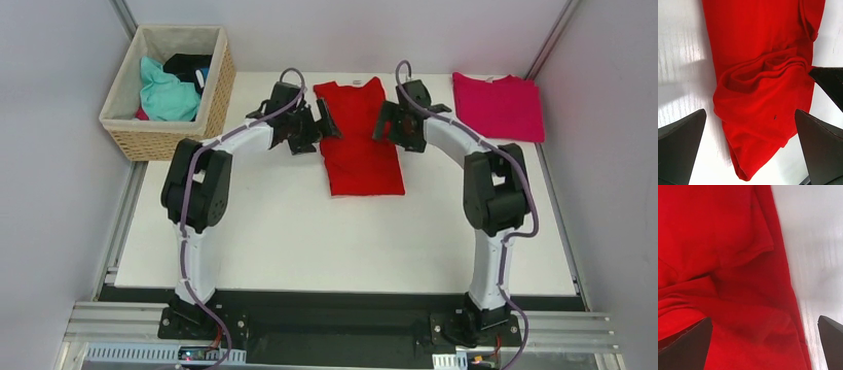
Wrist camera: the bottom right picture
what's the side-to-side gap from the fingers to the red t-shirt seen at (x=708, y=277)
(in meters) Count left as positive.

+0.059

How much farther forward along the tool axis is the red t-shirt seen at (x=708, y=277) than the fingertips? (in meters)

0.060

